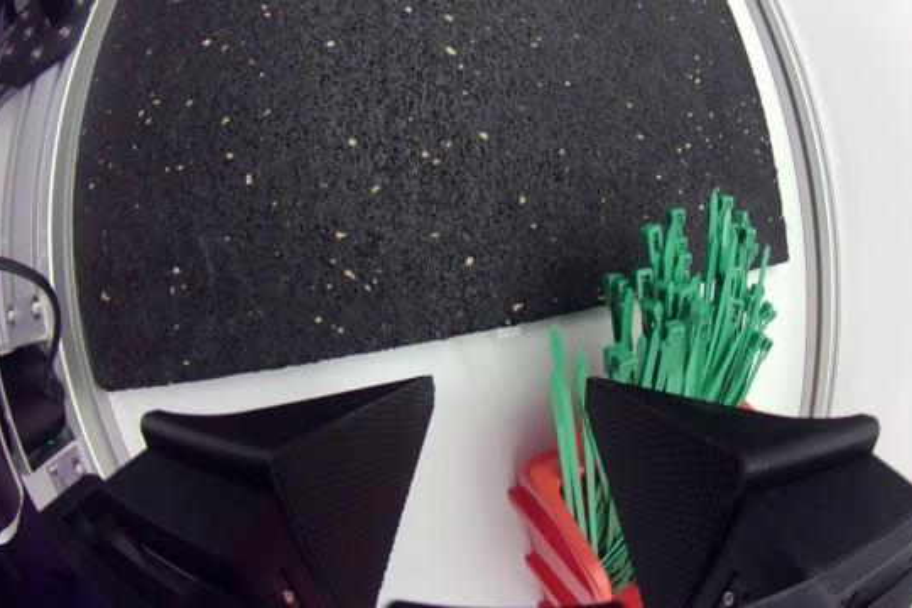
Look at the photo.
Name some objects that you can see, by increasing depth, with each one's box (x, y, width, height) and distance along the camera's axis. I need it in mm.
- green cable tie: [684, 311, 25, 86]; 143 mm
- green cable tie: [640, 223, 24, 56]; 143 mm
- green cable tie: [638, 301, 26, 87]; 146 mm
- green cable tie: [679, 275, 22, 43]; 149 mm
- green cable tie: [674, 252, 18, 32]; 153 mm
- green cable tie: [633, 269, 21, 32]; 153 mm
- red plastic bin: [508, 449, 134, 159]; 155 mm
- green cable tie: [662, 209, 24, 71]; 160 mm
- green cable tie: [655, 321, 29, 71]; 160 mm
- green cable tie: [667, 321, 20, 73]; 161 mm
- black speckled rubber mat: [74, 0, 713, 388]; 164 mm

